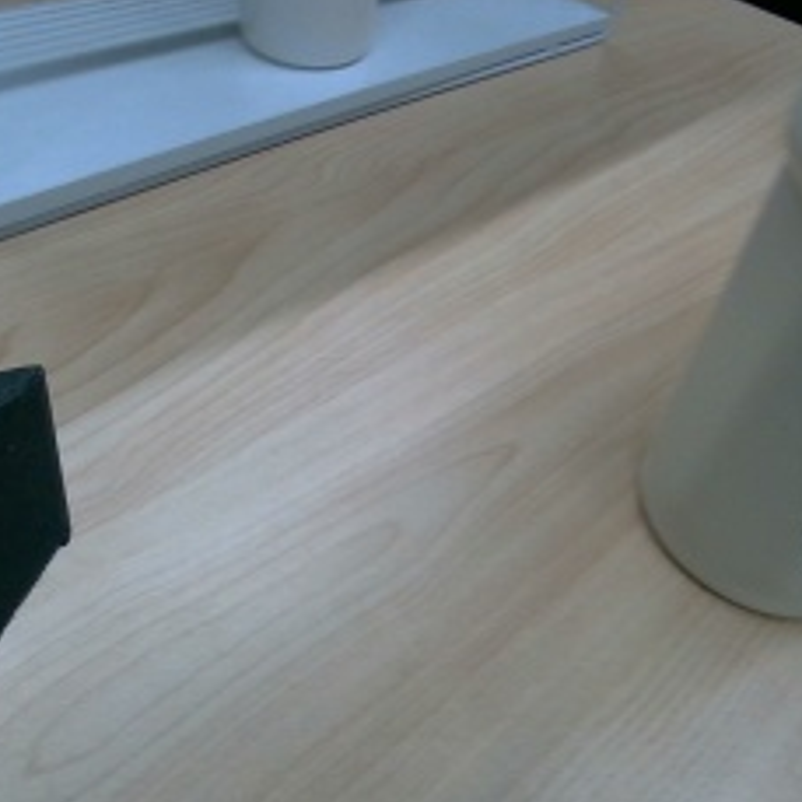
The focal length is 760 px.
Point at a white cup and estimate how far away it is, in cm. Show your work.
Position in the image: (306, 26)
Endpoints: (243, 29), (372, 29)
Size in pixels = 372 - 243 = 129 px
Physical size: about 6.1 cm
Depth = focal length * physical size / size in pixels = 760 * 6.1 / 129 = 35.9 cm
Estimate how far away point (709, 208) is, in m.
0.36
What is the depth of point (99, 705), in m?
0.17
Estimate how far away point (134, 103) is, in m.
0.32
